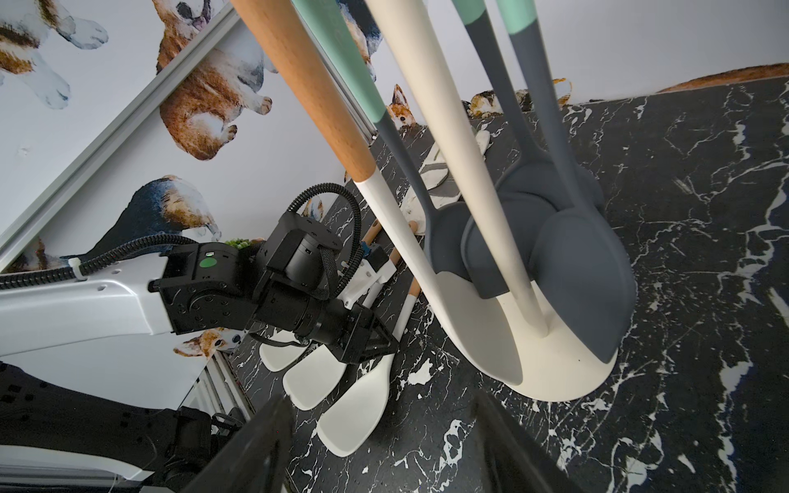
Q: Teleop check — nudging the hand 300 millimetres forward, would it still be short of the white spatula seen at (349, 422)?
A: no
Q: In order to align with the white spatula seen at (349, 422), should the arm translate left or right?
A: left
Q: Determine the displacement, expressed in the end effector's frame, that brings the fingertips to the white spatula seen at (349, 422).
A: 47 millimetres to the left, 270 millimetres down and 172 millimetres forward
